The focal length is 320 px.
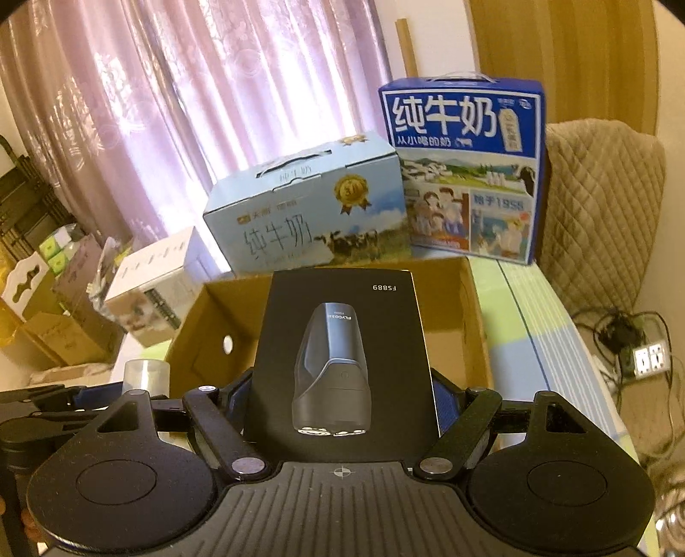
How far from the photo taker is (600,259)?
54.1 centimetres

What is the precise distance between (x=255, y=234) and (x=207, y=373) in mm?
196

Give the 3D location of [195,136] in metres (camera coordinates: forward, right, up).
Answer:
(1.107, -0.606, 0.661)

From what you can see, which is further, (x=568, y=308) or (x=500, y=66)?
(x=568, y=308)

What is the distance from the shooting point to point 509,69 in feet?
1.179

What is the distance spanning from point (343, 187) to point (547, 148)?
0.343 meters

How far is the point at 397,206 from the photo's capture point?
0.427m

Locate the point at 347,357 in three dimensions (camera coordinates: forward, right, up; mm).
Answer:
(115, 2, -22)

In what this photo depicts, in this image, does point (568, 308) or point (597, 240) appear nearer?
point (597, 240)

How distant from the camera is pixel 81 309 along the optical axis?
858mm

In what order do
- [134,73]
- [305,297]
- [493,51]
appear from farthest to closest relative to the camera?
1. [134,73]
2. [493,51]
3. [305,297]

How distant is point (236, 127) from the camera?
1.130 m

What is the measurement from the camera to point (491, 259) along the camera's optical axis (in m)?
0.478

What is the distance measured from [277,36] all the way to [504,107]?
105.2cm

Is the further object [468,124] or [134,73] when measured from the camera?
[134,73]

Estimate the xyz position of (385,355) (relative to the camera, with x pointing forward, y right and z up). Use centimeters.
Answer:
(12.0, 1.7, -2.2)

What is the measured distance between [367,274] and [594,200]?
579 millimetres

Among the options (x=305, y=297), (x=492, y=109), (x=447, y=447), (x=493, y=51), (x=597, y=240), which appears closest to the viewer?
(x=447, y=447)

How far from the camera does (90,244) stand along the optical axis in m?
1.005

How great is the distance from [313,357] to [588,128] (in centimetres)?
61.5

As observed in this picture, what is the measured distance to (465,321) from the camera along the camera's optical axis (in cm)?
33.8

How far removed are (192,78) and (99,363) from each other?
1.156m

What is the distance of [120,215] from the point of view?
130.9 cm
